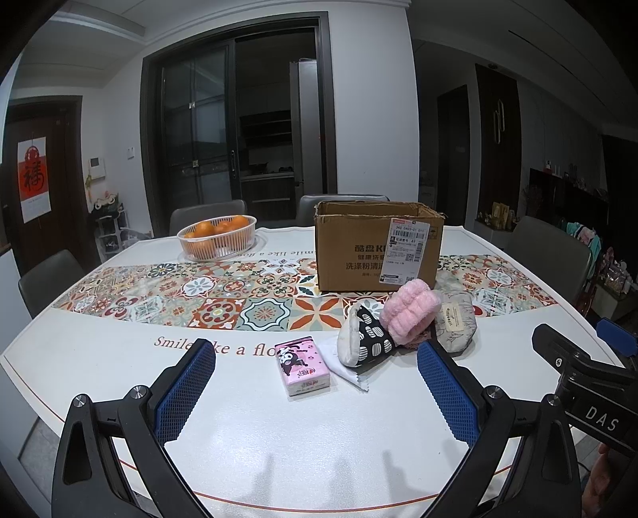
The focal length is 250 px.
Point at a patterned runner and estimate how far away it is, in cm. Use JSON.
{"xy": [223, 295], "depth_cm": 48.1}
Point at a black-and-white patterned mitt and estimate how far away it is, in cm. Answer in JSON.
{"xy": [365, 339], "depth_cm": 28.3}
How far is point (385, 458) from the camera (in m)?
0.184
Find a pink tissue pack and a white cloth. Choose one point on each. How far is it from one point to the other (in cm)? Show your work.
Pink tissue pack: at (302, 366), depth ≈ 27.3 cm
White cloth: at (345, 360), depth ≈ 28.4 cm
Offset in the image plane ≈ 5.2 cm
Depth offset = 28.4 − 27.3 = 1.1 cm
Distance = √(offset in the image plane² + depth offset²) = √(5.2² + 1.1²) = 5.3 cm
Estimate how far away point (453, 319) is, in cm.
31.1
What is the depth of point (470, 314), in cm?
30.7
